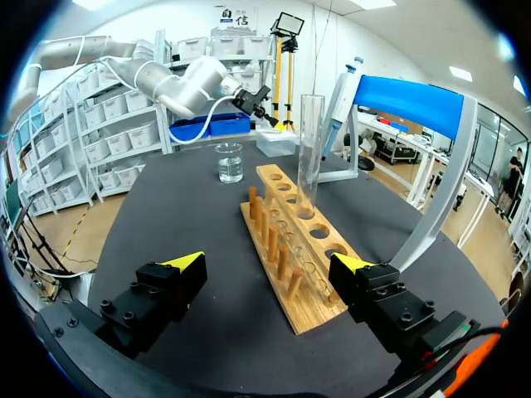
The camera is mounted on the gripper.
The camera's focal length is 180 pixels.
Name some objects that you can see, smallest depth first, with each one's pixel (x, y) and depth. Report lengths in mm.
wooden test tube rack: [292, 249]; 234 mm
glass beaker: [230, 162]; 388 mm
white storage bin: [135, 100]; 1205 mm
white storage bin: [255, 47]; 1302 mm
white storage bin: [146, 135]; 1424 mm
white storage bin: [127, 175]; 1510 mm
blue plastic bin: [236, 123]; 1625 mm

